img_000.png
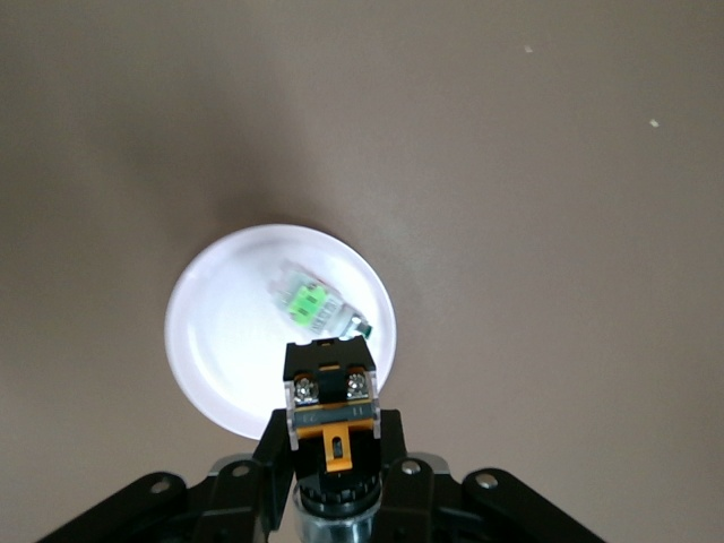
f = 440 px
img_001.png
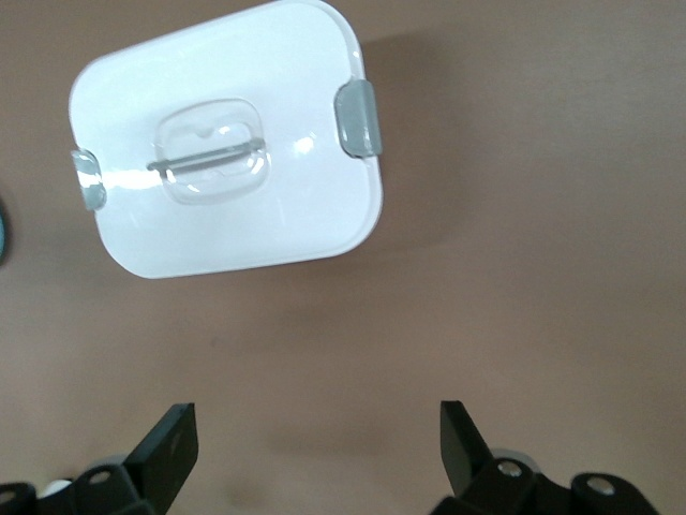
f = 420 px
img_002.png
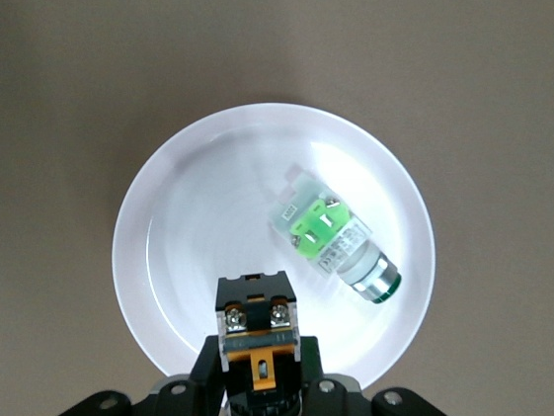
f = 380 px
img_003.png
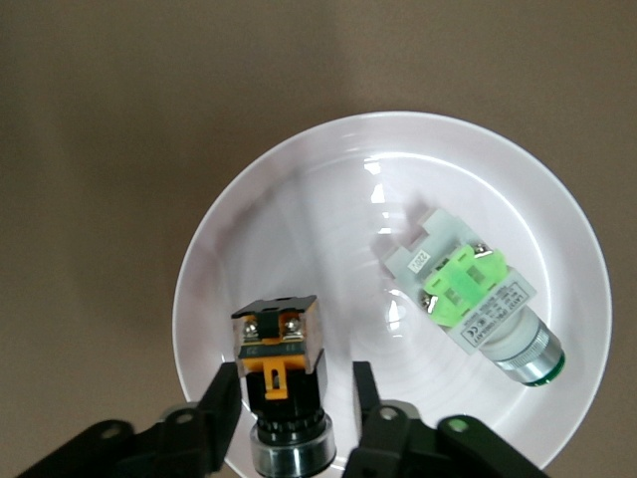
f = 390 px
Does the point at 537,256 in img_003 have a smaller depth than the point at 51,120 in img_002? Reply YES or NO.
YES.
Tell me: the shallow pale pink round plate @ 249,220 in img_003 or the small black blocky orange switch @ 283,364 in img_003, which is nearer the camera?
The small black blocky orange switch.
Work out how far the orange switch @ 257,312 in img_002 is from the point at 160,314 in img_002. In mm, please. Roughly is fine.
125 millimeters.
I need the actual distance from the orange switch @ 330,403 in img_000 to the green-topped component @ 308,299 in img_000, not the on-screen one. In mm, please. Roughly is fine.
214 millimeters.
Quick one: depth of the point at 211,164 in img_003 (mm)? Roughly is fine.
168 millimeters.
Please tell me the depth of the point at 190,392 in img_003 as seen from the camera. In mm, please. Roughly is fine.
166 millimeters.
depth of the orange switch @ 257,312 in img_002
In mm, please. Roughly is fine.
131 millimeters.
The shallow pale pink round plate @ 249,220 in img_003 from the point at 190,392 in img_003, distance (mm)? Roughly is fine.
79 millimeters.
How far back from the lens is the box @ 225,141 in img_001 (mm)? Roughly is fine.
411 millimeters.
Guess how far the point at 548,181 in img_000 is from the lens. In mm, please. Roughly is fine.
370 millimeters.
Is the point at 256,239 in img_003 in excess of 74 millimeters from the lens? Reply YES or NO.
YES.
